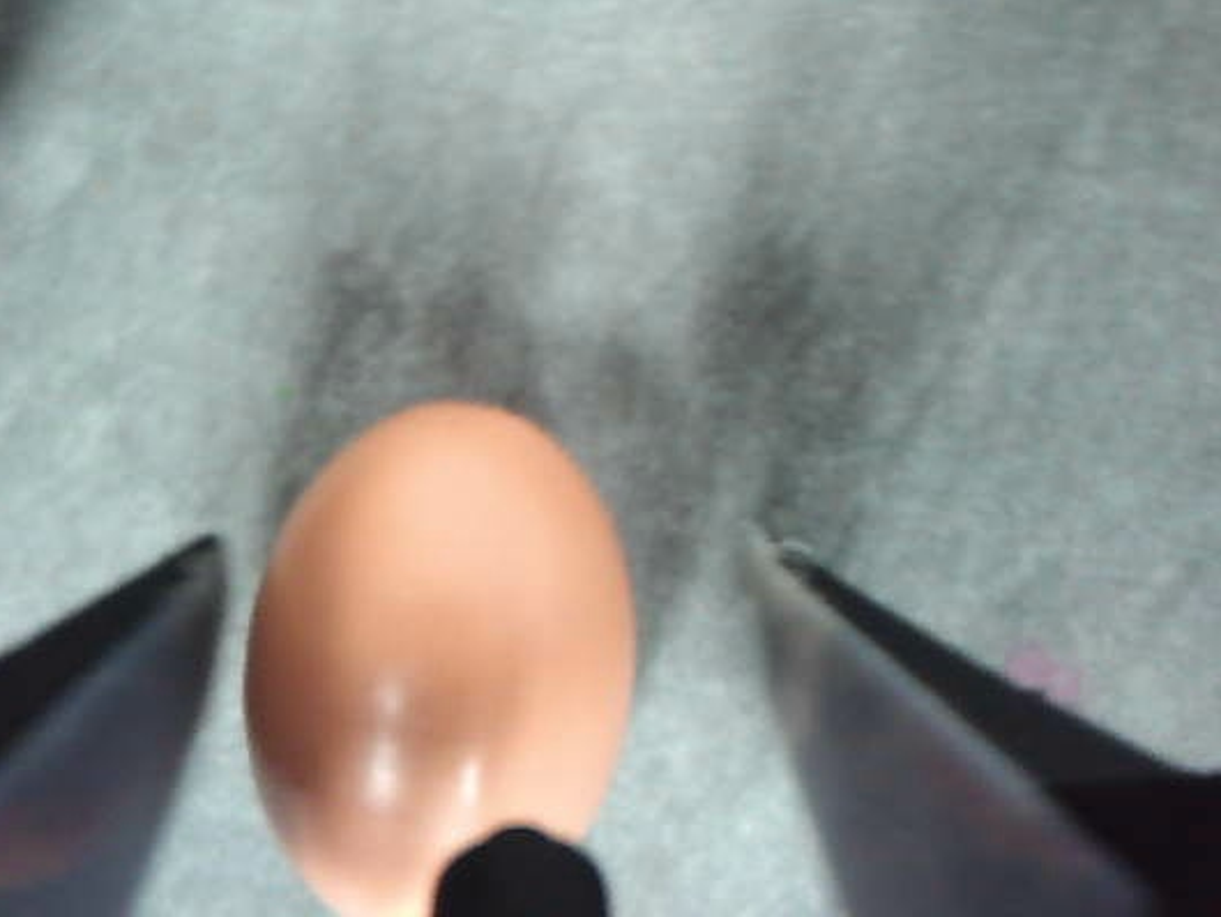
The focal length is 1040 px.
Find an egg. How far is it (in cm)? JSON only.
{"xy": [436, 641], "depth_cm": 10.3}
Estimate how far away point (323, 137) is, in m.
0.138
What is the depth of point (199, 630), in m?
0.116
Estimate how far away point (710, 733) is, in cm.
13.8
